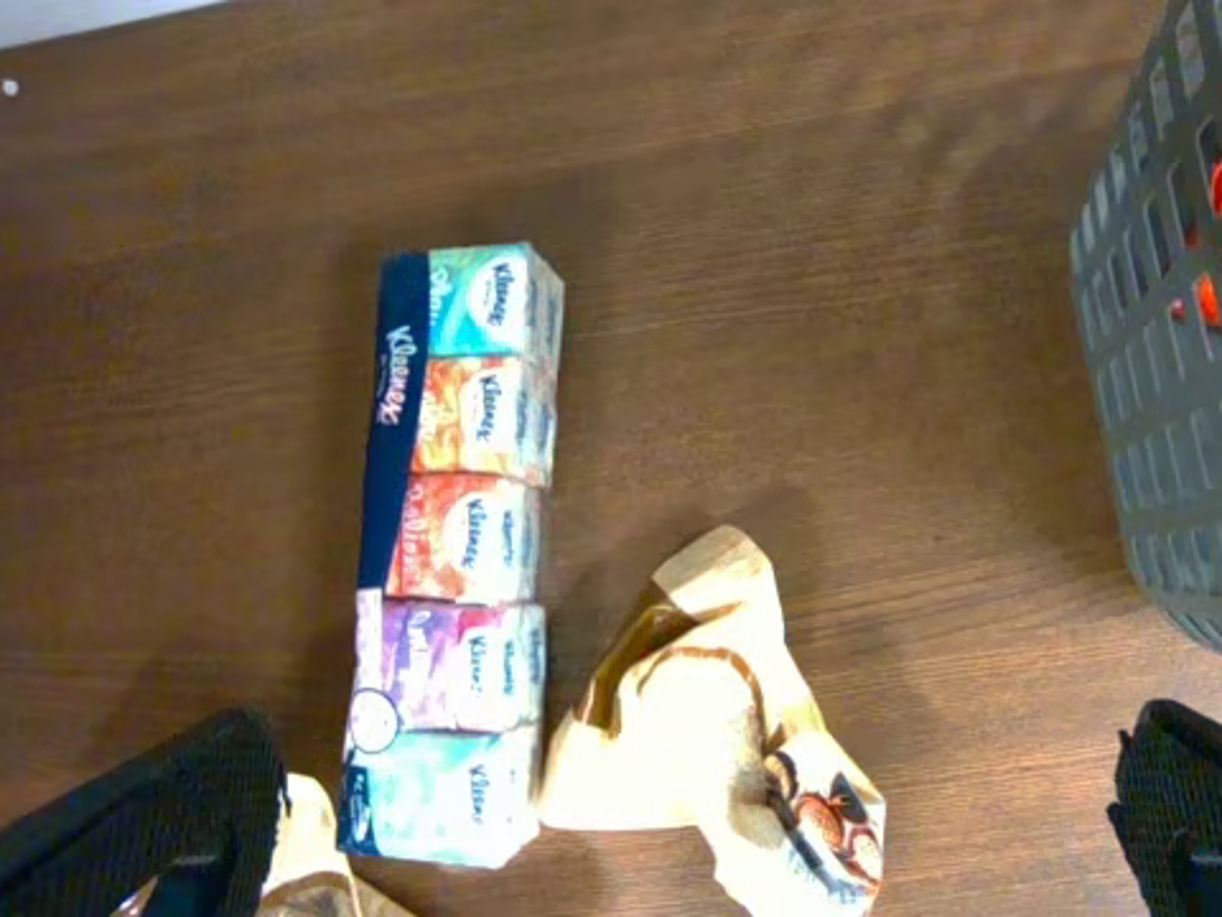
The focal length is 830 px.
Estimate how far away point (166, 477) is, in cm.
43.9
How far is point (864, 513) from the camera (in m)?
0.400
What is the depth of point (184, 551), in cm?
43.1
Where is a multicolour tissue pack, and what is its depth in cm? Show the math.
Location: (441, 760)
Edges: (435, 859), (468, 251)
Apparent size = √((468 - 435)² + (859 - 251)²) = 609 px
Real size ≈ 26.1 cm
Depth = focal length × real size / apparent size = 830 × 26.1 / 609 = 35.6 cm
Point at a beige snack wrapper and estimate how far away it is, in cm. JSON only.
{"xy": [696, 747], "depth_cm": 35.3}
